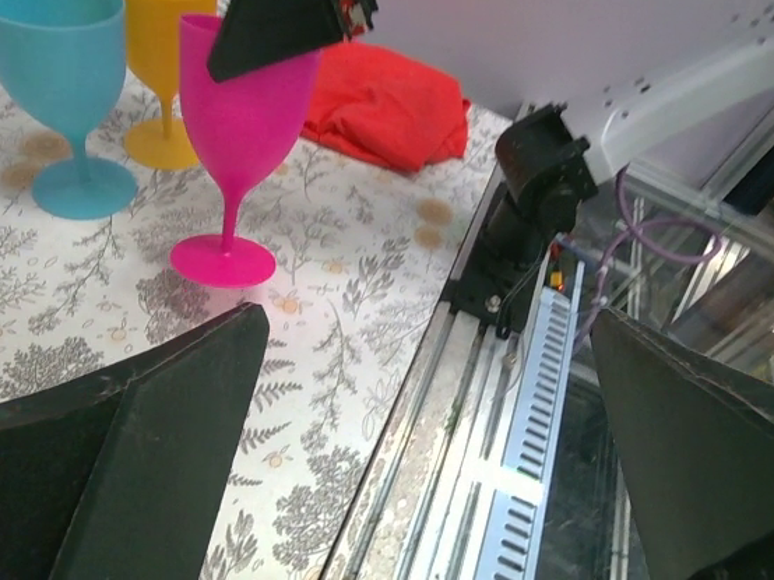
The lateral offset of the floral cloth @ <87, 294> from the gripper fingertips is 25.0 centimeters left.
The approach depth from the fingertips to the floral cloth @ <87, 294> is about 14.7 centimeters.
